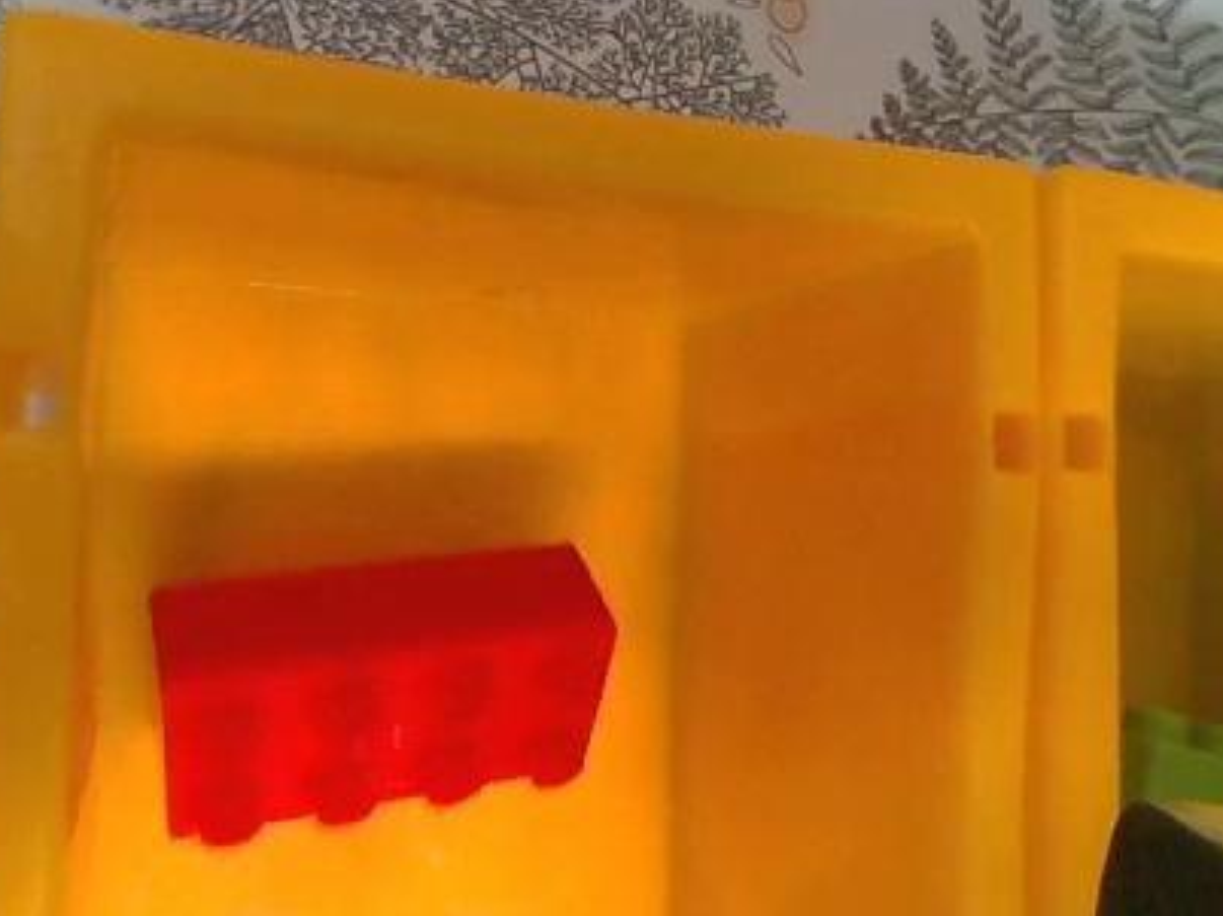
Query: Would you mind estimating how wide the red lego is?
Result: The red lego measures 0.034 meters across.
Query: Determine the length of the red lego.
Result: Lengthwise, the red lego comes in at around 0.061 meters.
